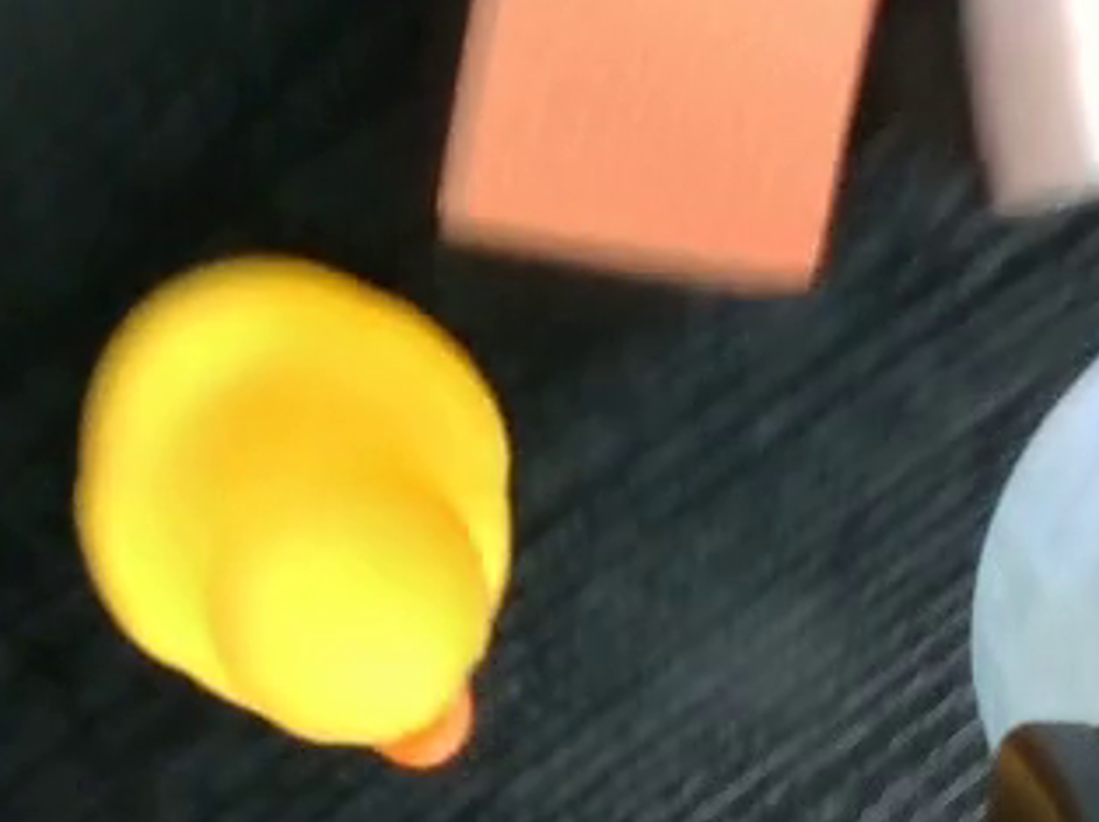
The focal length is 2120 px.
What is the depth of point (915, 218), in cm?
27.7
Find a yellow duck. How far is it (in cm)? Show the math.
Location: (292, 452)
Edge pixels: (82, 449), (507, 550)
Size in pixels = sqrt((507 - 82)^2 + (550 - 449)^2) = 437 px
True size: about 5.2 cm
Depth = focal length * true size / size in pixels = 2120 * 5.2 / 437 = 25.2 cm
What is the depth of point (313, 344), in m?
0.24
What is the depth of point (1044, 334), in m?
0.28
